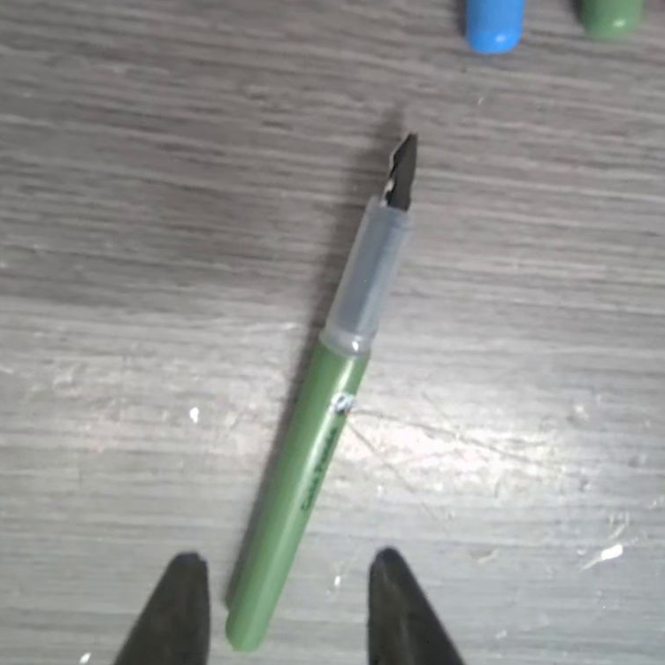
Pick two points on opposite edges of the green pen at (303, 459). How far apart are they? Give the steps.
Actual span ≈ 12.8 cm
Opposite edges: (238, 650), (416, 136)
Span in the image = √((416 - 238)² + (650 - 136)²) = 544 px
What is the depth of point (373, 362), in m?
0.14
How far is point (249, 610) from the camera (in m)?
0.15
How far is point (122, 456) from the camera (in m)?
0.14
